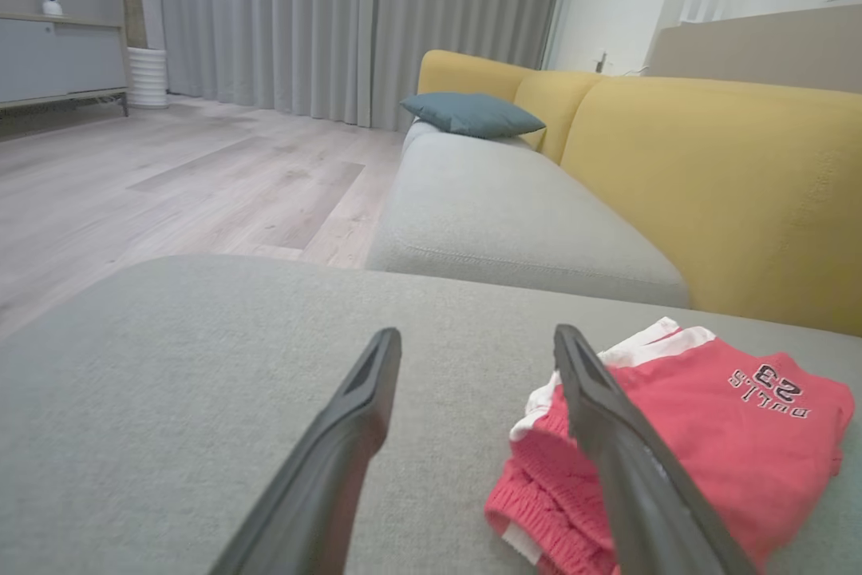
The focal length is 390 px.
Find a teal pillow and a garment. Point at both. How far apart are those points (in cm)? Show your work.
Teal pillow: at (469, 114), depth ≈ 156.1 cm
Garment: at (749, 418), depth ≈ 26.4 cm
Difference in the image plane ≈ 86.9 cm
Depth difference = 156.1 - 26.4 = 129.7 cm
Total distance = √(difference in the image plane² + depth difference²) = √(86.9² + 129.7²) = 156.1 cm
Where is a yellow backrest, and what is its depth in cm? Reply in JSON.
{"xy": [784, 184], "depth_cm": 57.5}
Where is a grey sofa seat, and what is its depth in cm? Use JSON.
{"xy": [491, 220], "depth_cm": 67.0}
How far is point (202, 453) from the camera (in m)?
0.205
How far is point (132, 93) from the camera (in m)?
2.408
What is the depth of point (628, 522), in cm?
6.3
